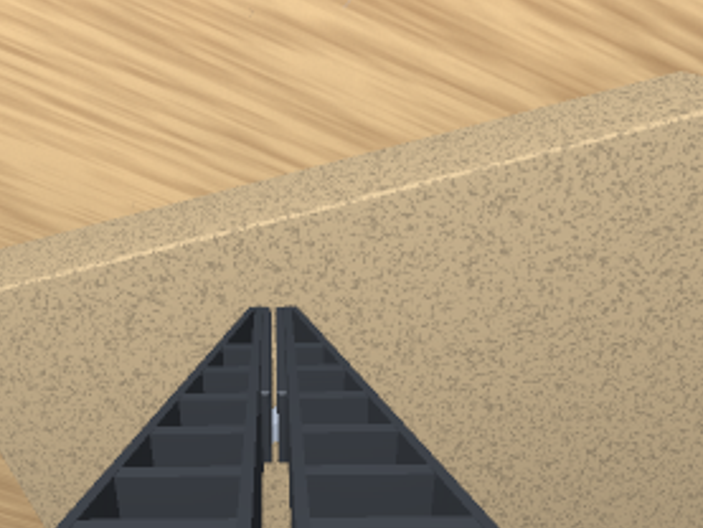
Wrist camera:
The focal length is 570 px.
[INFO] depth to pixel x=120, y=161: 6.2 inches
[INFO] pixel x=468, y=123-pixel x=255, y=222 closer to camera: Pixel x=255, y=222
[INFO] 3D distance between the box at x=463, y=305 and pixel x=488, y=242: 0.7 inches
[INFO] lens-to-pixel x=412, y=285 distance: 5.9 inches
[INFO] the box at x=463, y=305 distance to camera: 6.1 inches
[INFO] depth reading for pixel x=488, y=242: 5.8 inches
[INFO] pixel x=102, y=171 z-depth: 6.3 inches
